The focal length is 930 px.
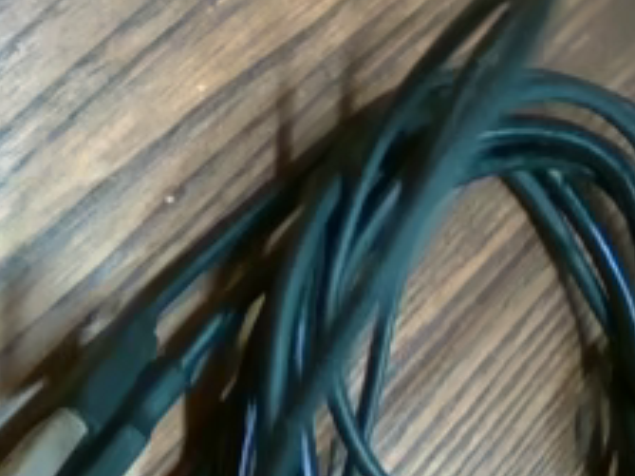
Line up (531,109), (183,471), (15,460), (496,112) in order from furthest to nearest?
(531,109) > (496,112) > (183,471) > (15,460)

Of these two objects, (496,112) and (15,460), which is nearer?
(15,460)

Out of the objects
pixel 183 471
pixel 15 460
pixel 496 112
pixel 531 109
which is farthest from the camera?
pixel 531 109

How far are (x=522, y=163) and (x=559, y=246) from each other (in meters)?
0.024

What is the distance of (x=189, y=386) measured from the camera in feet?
0.482

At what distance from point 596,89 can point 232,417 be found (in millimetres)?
101

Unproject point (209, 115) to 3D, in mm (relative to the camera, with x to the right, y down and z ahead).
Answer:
(-17, -20, 147)

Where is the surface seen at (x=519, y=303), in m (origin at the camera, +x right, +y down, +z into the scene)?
(0.042, 0.014, 0.195)

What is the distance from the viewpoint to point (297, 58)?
0.157m

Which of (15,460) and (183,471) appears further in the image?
(183,471)

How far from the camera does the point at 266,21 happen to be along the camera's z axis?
15.3 cm

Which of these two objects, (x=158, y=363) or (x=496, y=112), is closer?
(x=158, y=363)

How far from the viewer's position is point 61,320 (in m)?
0.135

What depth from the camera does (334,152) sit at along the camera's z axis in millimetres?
160

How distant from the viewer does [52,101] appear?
13.2 centimetres

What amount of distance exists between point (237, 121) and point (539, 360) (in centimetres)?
9.0

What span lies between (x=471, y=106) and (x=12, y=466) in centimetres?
9.7

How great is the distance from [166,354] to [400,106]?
0.059 metres

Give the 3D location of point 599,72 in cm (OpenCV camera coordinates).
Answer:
(6.1, -3.6, 20.5)

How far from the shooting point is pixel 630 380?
0.666ft

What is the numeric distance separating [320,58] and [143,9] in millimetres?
34

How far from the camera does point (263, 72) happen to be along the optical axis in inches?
6.04

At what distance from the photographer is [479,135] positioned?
16.8 centimetres
